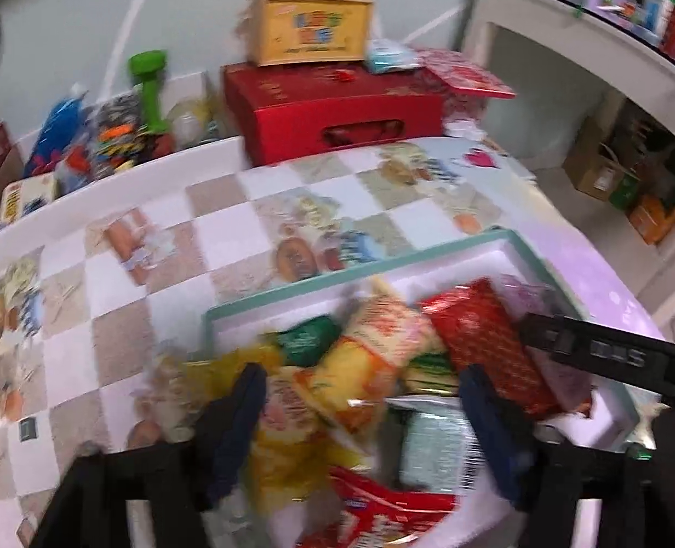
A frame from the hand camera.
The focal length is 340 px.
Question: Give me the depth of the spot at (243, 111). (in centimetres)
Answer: 43.9

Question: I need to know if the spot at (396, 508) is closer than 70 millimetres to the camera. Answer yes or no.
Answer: no

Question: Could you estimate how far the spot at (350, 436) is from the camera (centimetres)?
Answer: 16.5

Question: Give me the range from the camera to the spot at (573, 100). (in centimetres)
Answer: 108.2

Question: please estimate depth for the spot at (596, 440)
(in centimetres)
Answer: 19.5

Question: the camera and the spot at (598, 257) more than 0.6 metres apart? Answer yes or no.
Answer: no

